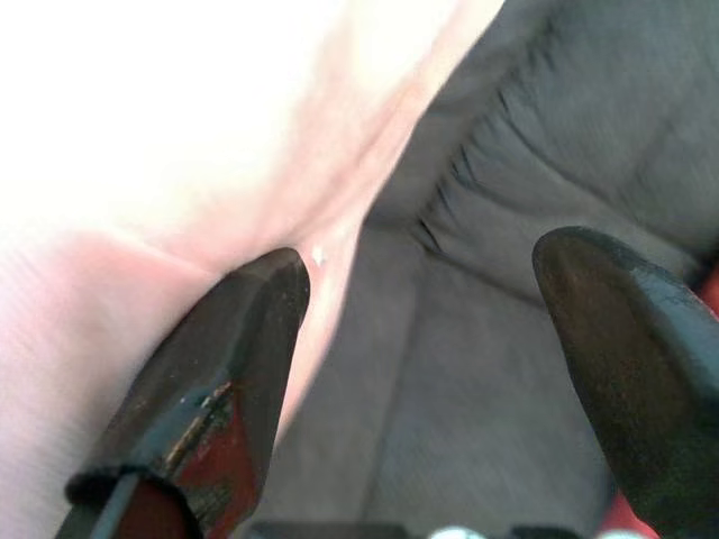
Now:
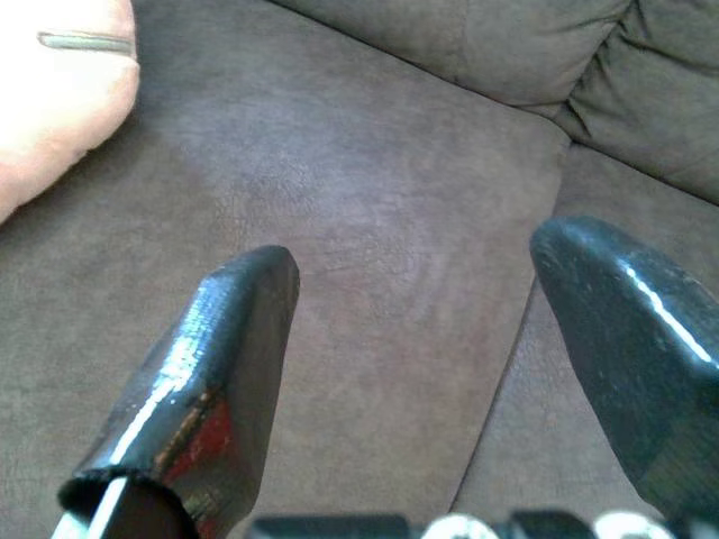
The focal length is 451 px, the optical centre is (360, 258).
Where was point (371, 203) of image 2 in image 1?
hidden
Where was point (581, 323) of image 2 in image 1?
on the gripper
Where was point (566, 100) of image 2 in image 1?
[420, 220]
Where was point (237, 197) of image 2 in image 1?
hidden
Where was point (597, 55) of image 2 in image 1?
[440, 190]
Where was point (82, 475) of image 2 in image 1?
on the gripper
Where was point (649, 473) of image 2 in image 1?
on the gripper
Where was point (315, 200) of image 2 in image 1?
hidden
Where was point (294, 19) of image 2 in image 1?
hidden
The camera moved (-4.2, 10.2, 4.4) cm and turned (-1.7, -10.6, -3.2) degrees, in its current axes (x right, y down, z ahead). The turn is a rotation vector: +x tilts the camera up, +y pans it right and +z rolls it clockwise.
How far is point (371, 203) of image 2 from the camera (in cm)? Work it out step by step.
Same point in image 1: hidden, so can't triangulate
Estimated depth: about 33.0 cm
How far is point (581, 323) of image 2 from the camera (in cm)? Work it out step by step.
Same point in image 1: it moves with the camera, so can't triangulate
Estimated depth: about 8.3 cm
